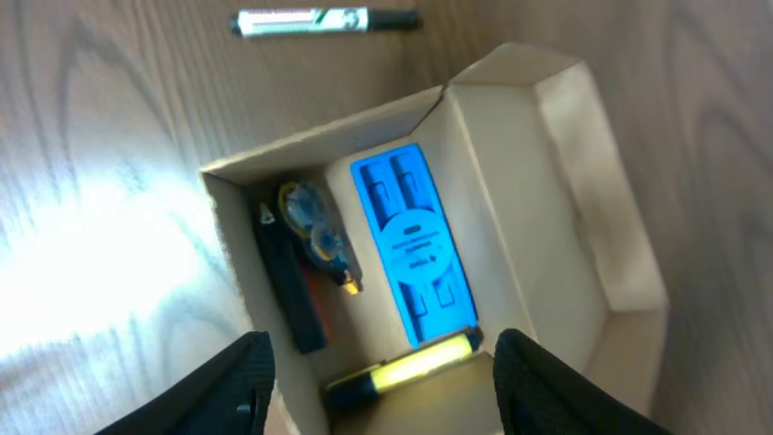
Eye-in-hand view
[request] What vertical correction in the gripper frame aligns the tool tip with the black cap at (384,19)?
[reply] up: 8.3 cm
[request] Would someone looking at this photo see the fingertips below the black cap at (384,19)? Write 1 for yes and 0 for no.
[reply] 1
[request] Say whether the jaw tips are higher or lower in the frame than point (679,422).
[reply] higher
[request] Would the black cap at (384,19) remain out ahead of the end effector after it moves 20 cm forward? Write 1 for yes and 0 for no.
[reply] 1
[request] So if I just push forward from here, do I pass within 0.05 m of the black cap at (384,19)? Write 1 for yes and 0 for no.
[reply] 0
